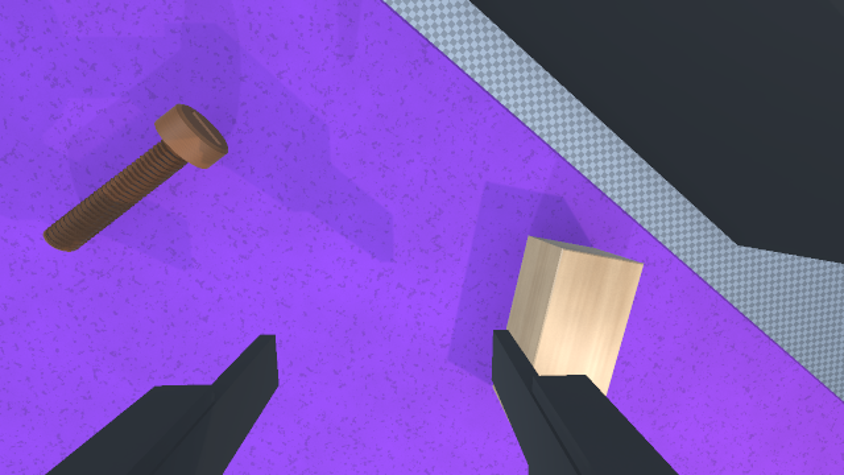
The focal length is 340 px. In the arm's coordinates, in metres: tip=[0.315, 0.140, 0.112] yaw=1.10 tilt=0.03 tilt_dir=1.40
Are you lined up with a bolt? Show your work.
Bolt: at (141, 176)
Where the gripper would land: (389, 306)
Offset right in the picture ≈ -0.122 m
Offset up in the picture ≈ 0.079 m
Picture right, in the arm's axes = (cos(yaw), sin(yaw)) = (cos(1.10), sin(1.10)) = (0.454, 0.891)
Picture up, in the arm's axes = (-sin(yaw), cos(yaw)) = (-0.891, 0.454)
Move = offset right × picture right + offset up × picture up = -0.122 × (0.454, 0.891) + 0.079 × (-0.891, 0.454) = (-0.126, -0.073) m
New position = tip + move = (0.315, 0.140) + (-0.126, -0.073) = (0.189, 0.067) m
Length of the move = √((-0.126)² + (-0.073)²) = 0.146 m
Lined up (within 0.02 m)? 0.146 ≥ 0.02, so no
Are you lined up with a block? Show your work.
Block: at (572, 309)
Where the gripper would land: (389, 306)
Offset right in the picture ≈ 0.093 m
Offset up in the picture ≈ 0.013 m
Picture right, in the arm's axes = (cos(yaw), sin(yaw)) = (cos(1.10), sin(1.10)) = (0.454, 0.891)
Picture up, in the arm's axes = (-sin(yaw), cos(yaw)) = (-0.891, 0.454)
Move = offset right × picture right + offset up × picture up = 0.093 × (0.454, 0.891) + 0.013 × (-0.891, 0.454) = (0.031, 0.089) m
New position = tip + move = (0.315, 0.140) + (0.031, 0.089) = (0.346, 0.229) m
Length of the move = √(0.031² + 0.089²) = 0.094 m
Lined up (within 0.02 m)? 0.094 ≥ 0.02, so no
